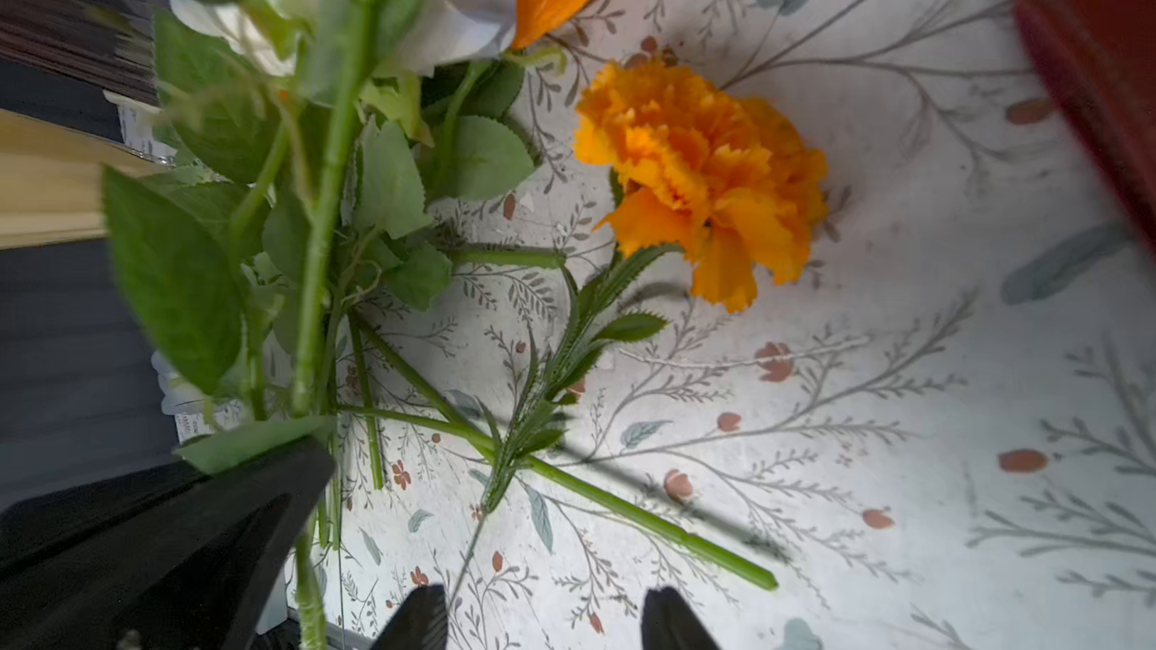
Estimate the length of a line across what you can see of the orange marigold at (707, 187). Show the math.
Real size ≈ 6.6 cm
Edges: (579, 125), (811, 238)
Apparent size = √((811 - 579)² + (238 - 125)²) = 258 px
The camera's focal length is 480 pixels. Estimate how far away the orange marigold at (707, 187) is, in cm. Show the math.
Depth = focal length × real size / apparent size = 480 × 6.6 / 258 = 12.3 cm
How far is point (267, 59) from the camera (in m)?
0.137
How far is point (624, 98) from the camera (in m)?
0.127
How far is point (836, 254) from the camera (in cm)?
14.0
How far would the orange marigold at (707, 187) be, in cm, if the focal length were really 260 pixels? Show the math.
Depth = focal length × real size / apparent size = 260 × 6.6 / 258 = 6.7 cm
